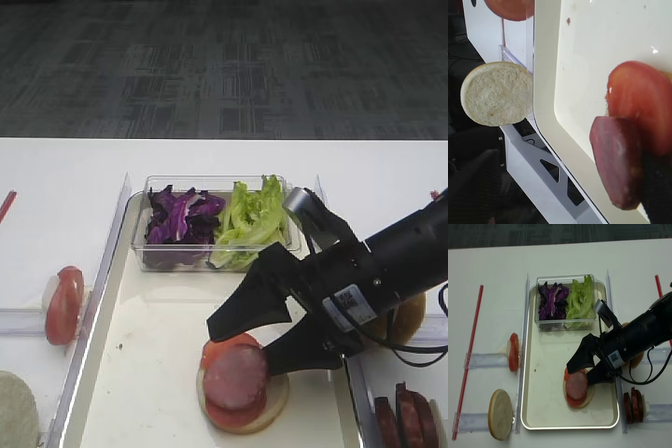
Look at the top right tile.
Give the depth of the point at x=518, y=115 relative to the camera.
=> 315 millimetres
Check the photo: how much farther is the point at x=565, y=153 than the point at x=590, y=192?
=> 37 millimetres
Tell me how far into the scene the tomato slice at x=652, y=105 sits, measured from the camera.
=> 118 millimetres
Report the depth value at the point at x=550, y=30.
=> 228 millimetres
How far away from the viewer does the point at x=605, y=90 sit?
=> 187 millimetres
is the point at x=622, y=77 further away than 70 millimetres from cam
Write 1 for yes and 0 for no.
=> 1
